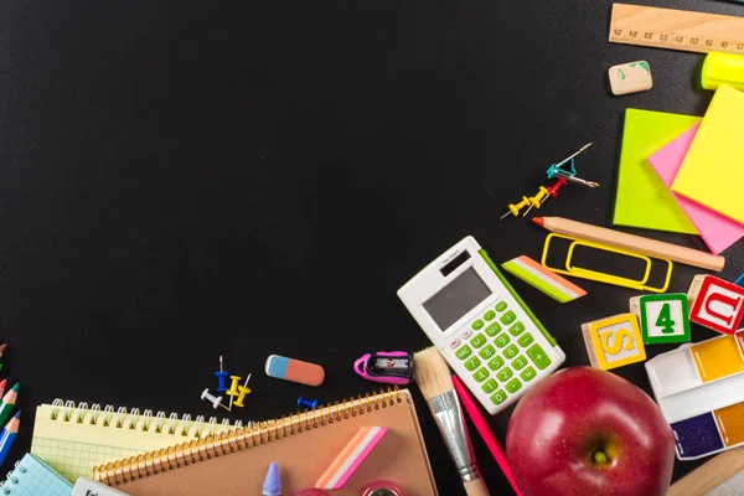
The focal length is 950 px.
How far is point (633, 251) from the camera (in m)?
0.620
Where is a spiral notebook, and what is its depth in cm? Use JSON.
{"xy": [108, 434], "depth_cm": 60.5}
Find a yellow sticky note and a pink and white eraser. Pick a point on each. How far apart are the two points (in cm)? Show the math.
Yellow sticky note: pixel (642, 177), depth ≈ 62.1 cm
Pink and white eraser: pixel (351, 458), depth ≈ 57.3 cm
Offset across the image ≈ 25.6 cm
Depth offset = 62.1 − 57.3 = 4.8 cm
Straight-line distance = √(offset across the image² + depth offset²) = √(25.6² + 4.8²) = 26.0 cm
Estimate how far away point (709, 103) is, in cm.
62.6
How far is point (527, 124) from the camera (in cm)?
62.1
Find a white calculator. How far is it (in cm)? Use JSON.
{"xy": [481, 325], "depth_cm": 61.2}
